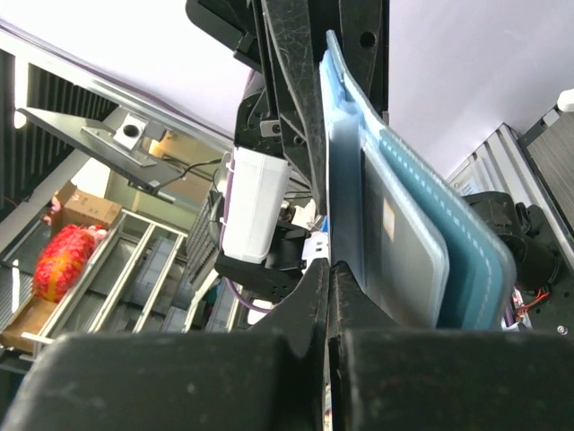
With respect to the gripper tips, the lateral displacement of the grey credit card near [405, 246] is 0.022 m right.
